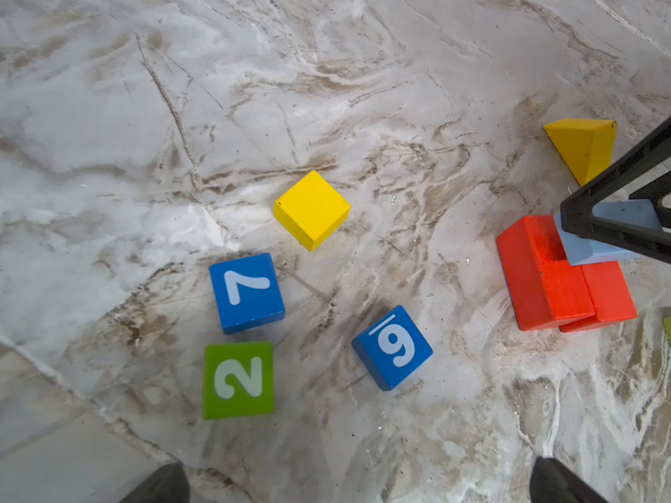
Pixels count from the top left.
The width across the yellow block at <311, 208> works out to three centimetres.
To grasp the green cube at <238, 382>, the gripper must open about three centimetres.
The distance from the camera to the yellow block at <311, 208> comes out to nineteen centimetres.
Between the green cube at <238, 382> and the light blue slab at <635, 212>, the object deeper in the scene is the light blue slab.
